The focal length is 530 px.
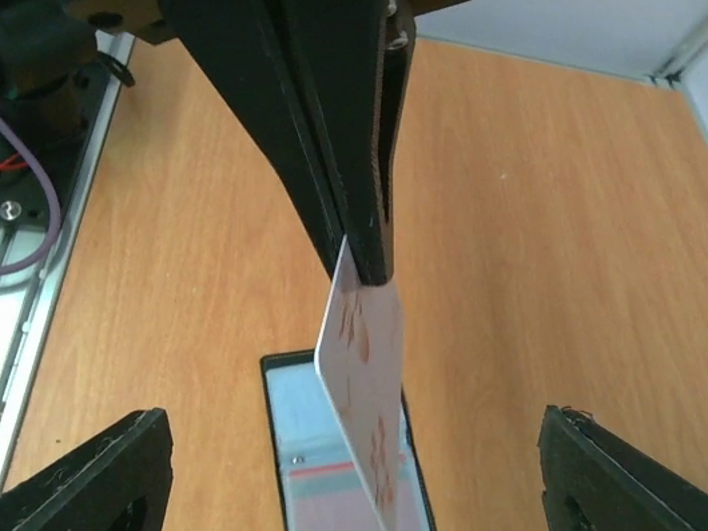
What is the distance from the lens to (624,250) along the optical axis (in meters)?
0.55

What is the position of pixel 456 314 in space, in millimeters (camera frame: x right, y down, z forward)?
(89, 43, 461)

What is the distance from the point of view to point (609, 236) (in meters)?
0.55

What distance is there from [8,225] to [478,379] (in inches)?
15.35

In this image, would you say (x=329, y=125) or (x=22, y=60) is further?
(x=22, y=60)

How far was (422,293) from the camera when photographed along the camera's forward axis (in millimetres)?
463

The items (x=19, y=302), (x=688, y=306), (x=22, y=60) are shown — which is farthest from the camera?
(x=688, y=306)

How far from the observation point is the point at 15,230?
401 millimetres

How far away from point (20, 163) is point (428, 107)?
39.8 cm

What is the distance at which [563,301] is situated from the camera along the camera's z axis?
0.49m

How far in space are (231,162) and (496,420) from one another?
320mm

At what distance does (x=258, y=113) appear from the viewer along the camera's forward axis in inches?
4.26

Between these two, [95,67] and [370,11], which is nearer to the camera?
[370,11]

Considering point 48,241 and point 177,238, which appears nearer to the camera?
point 48,241

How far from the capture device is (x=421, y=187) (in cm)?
52.1

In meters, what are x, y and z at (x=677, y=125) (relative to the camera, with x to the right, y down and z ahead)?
(0.424, -0.183, 0.679)

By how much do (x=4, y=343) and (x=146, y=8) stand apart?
0.33 metres

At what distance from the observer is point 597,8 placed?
0.69 metres

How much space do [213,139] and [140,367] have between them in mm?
222

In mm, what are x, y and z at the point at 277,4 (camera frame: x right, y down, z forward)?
(-16, -54, 106)

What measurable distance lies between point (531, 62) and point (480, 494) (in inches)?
20.99

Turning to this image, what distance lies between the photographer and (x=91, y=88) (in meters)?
0.47

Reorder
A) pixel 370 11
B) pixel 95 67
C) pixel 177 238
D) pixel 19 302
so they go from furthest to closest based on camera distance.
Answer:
pixel 95 67
pixel 177 238
pixel 19 302
pixel 370 11
